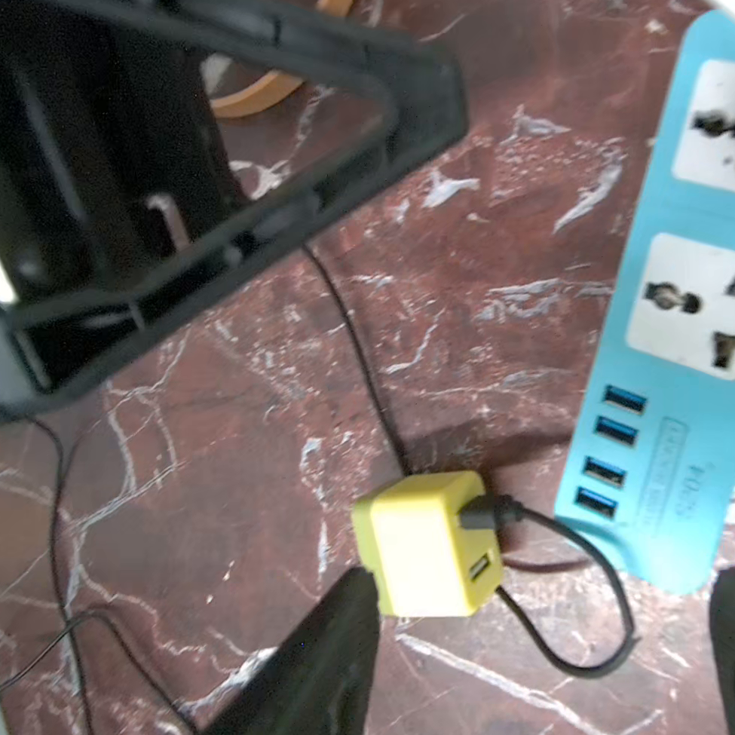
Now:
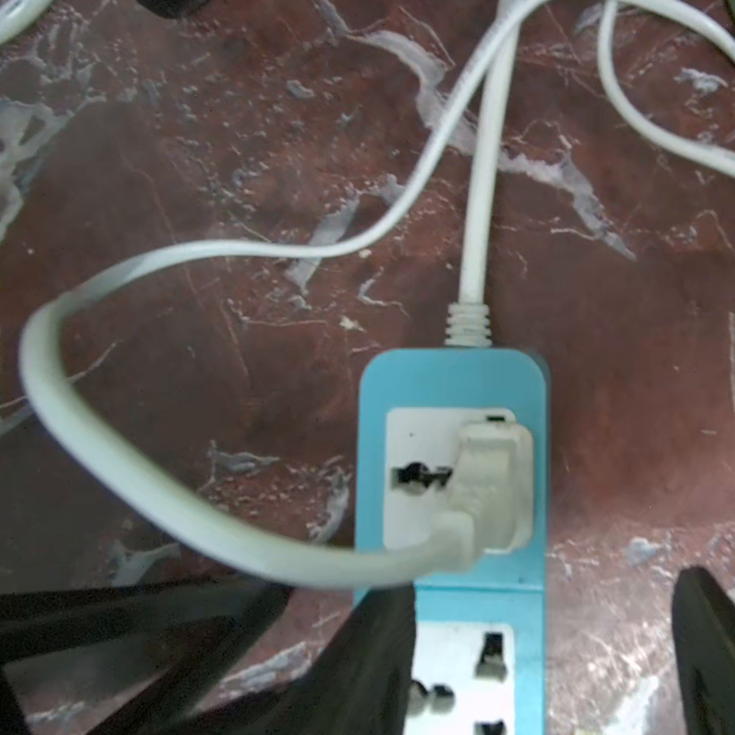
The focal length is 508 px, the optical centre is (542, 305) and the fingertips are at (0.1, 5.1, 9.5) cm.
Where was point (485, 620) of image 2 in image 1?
out of view
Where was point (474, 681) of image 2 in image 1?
[723, 297]
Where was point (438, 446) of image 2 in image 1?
out of view
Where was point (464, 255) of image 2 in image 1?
out of view
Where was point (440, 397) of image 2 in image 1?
out of view
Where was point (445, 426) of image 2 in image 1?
out of view
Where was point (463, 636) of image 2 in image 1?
[723, 260]
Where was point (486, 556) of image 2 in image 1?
out of view
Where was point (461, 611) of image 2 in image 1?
[726, 239]
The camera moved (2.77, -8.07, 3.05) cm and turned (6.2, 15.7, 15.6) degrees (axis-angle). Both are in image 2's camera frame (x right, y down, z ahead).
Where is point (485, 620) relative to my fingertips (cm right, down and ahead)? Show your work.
Same point in image 1: out of view, so can't triangulate
Depth by eye ≈ 12.7 cm
Right of the camera ≈ -1.4 cm
Down from the camera ≈ 7.4 cm
Offset = (right, down, depth) - fingertips = (-1.4, 7.4, 12.7) - (0.1, 5.1, 9.5) = (-1.5, 2.3, 3.2) cm
Between the fingers? no
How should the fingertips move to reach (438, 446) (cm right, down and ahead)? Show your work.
Same point in image 1: out of view, so can't triangulate
Depth by eye ≈ 13.1 cm
Right of the camera ≈ -2.7 cm
Down from the camera ≈ 3.4 cm
Offset = (right, down, depth) - fingertips = (-2.7, 3.4, 13.1) - (0.1, 5.1, 9.5) = (-2.8, -1.7, 3.6) cm
Between the fingers? no
